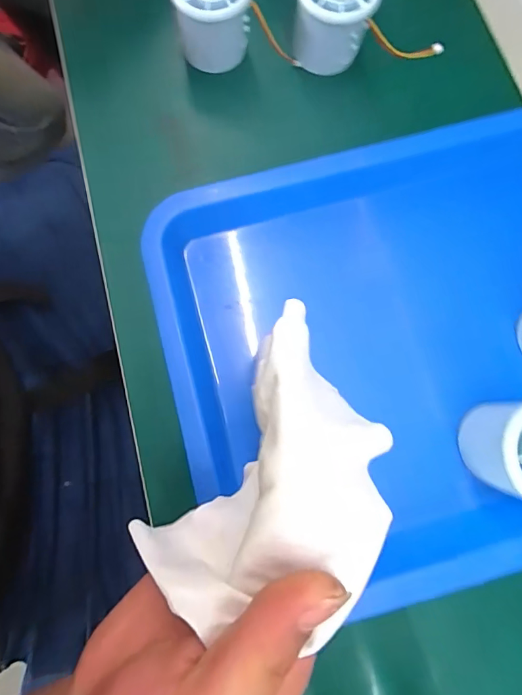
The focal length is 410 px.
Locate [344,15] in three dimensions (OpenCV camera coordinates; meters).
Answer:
(0.057, -0.229, 0.261)

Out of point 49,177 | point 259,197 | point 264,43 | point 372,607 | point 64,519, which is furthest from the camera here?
point 49,177

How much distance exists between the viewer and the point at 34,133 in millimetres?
708

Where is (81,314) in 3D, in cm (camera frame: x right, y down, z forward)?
(-19.0, -3.6, 42.3)

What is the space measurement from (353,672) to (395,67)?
42.5 cm

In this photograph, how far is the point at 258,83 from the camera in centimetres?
31.5

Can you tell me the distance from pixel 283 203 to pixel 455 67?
0.196 meters

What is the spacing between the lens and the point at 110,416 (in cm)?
38.7

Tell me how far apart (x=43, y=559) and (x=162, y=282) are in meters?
0.254

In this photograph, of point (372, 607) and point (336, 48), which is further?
point (336, 48)

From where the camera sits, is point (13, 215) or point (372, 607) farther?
point (13, 215)

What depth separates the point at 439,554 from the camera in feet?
0.838

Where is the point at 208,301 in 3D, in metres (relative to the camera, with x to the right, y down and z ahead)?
(-0.038, -0.033, 0.285)

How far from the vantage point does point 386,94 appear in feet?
1.066

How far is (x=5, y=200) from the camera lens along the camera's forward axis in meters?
0.413

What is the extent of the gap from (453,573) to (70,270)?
0.400 m

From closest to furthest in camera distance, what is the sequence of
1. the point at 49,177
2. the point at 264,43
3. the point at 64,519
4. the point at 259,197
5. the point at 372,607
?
1. the point at 372,607
2. the point at 259,197
3. the point at 264,43
4. the point at 64,519
5. the point at 49,177

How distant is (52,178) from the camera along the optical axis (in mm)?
414

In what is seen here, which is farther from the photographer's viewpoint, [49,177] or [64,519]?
[49,177]

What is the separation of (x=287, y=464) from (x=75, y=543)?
0.971ft

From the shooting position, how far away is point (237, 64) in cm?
31.3

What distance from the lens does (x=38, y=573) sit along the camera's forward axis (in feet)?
1.158

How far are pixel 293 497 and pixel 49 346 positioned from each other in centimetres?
33.5
